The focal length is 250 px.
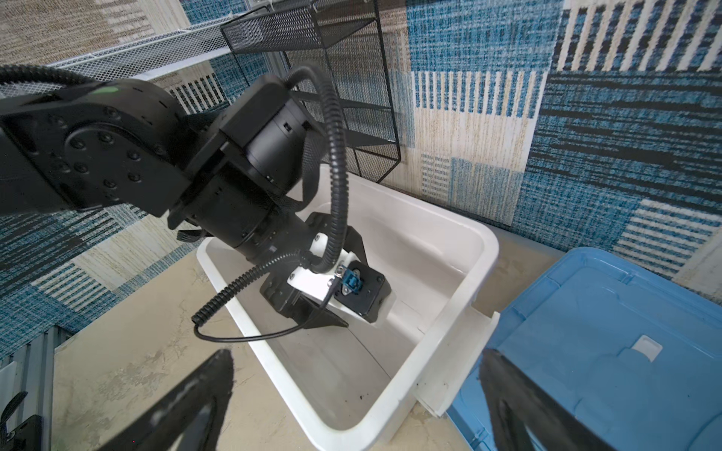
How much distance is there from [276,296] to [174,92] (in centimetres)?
59.7

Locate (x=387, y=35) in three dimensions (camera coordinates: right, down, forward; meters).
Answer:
(0.054, -0.313, 0.454)

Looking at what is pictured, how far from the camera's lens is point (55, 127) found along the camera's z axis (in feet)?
0.449

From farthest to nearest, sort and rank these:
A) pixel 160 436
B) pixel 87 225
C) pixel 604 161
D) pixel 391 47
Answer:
pixel 87 225 → pixel 391 47 → pixel 604 161 → pixel 160 436

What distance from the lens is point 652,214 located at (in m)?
0.335

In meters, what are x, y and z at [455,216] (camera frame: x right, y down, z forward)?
(0.111, -0.006, 0.286)

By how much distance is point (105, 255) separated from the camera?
59.1 cm

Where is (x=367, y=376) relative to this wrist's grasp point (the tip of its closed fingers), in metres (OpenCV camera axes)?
(0.016, 0.148, 0.256)

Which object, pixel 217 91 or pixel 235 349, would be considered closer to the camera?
pixel 235 349

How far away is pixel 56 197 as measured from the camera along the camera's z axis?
154 millimetres

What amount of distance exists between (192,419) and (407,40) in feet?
1.695

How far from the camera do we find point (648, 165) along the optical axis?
313mm

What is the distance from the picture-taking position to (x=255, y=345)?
0.233 m

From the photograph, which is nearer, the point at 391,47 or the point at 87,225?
the point at 391,47

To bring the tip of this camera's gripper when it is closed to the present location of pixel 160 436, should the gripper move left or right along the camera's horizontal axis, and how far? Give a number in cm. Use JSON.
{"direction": "left", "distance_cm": 4.7}

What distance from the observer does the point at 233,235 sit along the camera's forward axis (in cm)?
20.7

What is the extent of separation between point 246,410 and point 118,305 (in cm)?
43.6

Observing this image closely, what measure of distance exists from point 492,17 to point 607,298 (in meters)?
0.389

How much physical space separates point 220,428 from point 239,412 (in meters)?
0.348

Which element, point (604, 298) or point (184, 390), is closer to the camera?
point (184, 390)

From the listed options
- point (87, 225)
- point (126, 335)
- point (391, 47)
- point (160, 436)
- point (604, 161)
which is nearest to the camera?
point (160, 436)

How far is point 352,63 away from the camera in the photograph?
1.778 feet

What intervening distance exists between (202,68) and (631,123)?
79.3 cm

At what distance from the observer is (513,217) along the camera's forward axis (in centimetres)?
47.9

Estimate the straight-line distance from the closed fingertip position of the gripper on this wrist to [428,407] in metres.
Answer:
0.134

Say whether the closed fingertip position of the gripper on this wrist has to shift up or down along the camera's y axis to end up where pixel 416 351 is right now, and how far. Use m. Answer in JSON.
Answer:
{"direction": "down", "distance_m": 0.044}

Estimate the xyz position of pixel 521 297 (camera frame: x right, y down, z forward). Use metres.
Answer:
(0.238, 0.102, 0.368)
